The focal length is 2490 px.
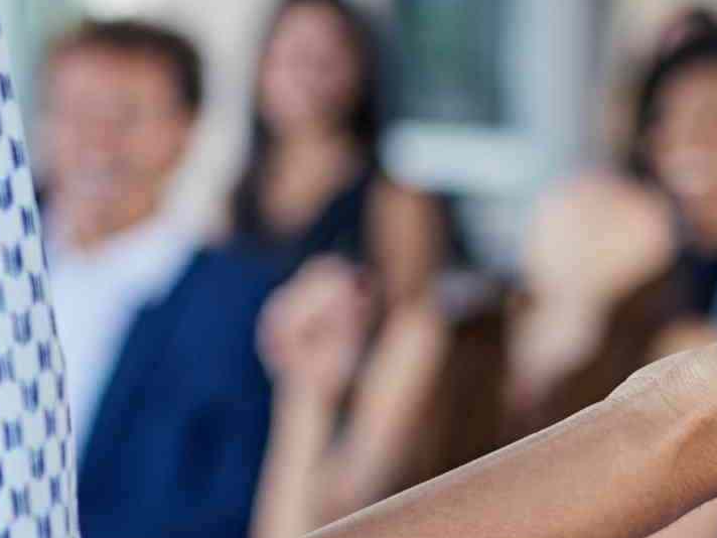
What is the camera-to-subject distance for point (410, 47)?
7.85m

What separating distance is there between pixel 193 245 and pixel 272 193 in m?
1.15

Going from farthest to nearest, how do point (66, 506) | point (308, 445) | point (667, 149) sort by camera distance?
point (667, 149) → point (308, 445) → point (66, 506)

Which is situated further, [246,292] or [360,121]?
[360,121]

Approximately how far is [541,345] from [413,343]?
0.23m

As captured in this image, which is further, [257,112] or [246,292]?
[257,112]

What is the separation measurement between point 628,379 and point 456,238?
5.79m

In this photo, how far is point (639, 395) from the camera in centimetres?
97

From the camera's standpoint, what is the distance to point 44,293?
2.98ft

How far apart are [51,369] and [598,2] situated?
680 cm

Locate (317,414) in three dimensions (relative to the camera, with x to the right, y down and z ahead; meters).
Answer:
(-0.06, 0.22, 3.83)

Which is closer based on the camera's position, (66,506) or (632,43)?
(66,506)

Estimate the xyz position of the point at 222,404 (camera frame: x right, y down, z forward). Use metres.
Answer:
(-0.21, 0.21, 3.88)

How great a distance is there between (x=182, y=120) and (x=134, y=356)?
72 cm

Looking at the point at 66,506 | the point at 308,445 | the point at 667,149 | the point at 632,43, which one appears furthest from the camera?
the point at 632,43

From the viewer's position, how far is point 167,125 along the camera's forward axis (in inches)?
179

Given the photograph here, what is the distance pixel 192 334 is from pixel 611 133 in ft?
11.9

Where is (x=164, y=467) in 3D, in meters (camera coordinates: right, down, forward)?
(-0.29, 0.30, 3.85)

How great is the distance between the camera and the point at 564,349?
392cm

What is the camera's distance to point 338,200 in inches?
203

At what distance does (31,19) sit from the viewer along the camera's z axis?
8.60m

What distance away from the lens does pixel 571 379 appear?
12.6ft

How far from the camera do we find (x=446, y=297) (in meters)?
4.10
